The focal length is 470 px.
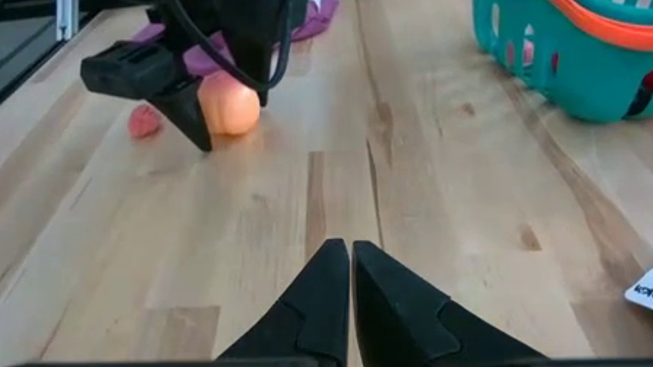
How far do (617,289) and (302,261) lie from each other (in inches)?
6.40

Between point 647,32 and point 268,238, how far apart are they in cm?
24.9

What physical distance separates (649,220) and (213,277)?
25.0cm

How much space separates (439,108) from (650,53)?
0.478 ft

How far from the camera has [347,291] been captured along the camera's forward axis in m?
0.080

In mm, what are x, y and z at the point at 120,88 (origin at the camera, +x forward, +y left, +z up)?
(281, 124, 58)

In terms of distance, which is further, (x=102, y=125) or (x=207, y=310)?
(x=102, y=125)

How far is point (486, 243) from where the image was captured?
269 millimetres

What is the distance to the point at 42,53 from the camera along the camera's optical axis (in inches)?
22.79

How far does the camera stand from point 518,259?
0.258 meters

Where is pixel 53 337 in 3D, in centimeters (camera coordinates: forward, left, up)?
(24.3, 14.3, -8.1)

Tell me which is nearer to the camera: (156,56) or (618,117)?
(156,56)

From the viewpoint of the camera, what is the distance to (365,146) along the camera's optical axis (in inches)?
14.00

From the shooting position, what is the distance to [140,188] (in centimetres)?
33.7

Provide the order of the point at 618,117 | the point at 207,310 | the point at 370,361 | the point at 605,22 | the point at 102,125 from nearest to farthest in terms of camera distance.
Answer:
the point at 370,361 < the point at 207,310 < the point at 605,22 < the point at 618,117 < the point at 102,125

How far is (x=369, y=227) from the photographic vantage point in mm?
288

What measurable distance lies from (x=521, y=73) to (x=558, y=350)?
0.242 metres

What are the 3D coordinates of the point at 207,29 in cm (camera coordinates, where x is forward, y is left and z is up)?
(31.9, 8.1, 10.5)

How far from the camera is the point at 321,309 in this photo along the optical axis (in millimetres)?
72

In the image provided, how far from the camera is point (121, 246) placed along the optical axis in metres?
0.293

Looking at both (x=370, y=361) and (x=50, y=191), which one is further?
(x=50, y=191)

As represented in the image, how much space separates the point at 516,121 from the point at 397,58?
0.151m

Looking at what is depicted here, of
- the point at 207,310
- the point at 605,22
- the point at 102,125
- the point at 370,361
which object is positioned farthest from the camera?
the point at 102,125
